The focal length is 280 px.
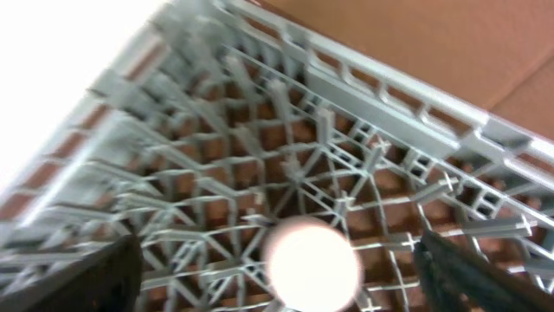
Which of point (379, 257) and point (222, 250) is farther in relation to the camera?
point (222, 250)

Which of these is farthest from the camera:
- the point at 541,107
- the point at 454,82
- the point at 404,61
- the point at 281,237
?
the point at 404,61

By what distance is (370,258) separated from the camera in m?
0.272

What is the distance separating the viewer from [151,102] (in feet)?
1.131

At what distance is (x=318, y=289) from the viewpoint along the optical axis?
186 mm

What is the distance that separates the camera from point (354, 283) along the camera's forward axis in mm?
187

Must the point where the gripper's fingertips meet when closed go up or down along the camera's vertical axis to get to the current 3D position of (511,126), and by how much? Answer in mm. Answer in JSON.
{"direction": "up", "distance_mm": 55}

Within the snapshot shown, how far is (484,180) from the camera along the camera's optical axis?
0.262 metres

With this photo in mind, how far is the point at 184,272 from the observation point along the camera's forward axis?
29.3cm

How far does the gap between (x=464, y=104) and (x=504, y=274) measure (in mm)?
179

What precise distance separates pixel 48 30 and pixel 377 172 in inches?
15.18

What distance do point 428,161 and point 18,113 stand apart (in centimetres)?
45.8

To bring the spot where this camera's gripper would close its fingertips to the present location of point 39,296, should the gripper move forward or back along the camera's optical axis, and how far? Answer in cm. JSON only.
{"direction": "back", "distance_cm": 3.7}

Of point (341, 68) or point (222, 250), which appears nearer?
point (341, 68)

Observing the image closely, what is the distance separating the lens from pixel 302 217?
0.287m

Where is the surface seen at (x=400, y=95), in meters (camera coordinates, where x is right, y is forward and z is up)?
(0.111, 0.248, 0.052)

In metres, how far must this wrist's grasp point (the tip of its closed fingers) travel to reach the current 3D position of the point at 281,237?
0.109

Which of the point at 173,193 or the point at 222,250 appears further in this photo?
the point at 173,193

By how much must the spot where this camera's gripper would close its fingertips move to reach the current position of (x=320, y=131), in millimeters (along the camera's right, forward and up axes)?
(47, 189, 58)

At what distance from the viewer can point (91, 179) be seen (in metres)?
0.329

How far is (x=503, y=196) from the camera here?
25.5 cm

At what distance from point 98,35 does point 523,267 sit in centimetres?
50.9

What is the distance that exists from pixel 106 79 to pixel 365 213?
0.299m

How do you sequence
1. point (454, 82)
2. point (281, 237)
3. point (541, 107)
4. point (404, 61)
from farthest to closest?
1. point (404, 61)
2. point (454, 82)
3. point (541, 107)
4. point (281, 237)

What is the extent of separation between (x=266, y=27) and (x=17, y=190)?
297 mm

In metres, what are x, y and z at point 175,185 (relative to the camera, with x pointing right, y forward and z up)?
(-0.115, 0.327, -0.036)

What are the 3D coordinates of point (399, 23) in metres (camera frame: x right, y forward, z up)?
(0.123, 0.274, 0.128)
